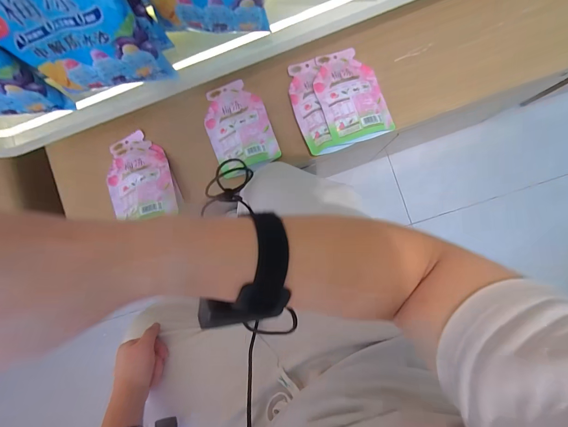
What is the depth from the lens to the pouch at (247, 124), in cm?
58.1
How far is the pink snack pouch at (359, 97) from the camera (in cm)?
56.3
